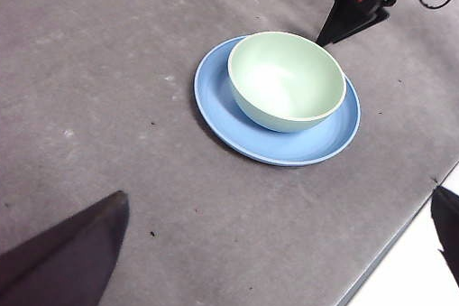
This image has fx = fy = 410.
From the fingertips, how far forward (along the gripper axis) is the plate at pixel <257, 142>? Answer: That'd be 12.0 inches.
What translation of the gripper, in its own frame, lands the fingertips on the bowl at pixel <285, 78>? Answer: Using the gripper's own axes, the move from the fingertips to the bowl at pixel <285, 78> is 0.1 inches right, 3.3 inches down and 15.5 inches forward.
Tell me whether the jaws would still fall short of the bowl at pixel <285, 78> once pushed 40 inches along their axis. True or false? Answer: False
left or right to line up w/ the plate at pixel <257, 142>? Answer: My answer: left.
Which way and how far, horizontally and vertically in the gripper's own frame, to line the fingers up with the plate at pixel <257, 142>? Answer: Move the gripper 1.1 inches left and 5.1 inches down.
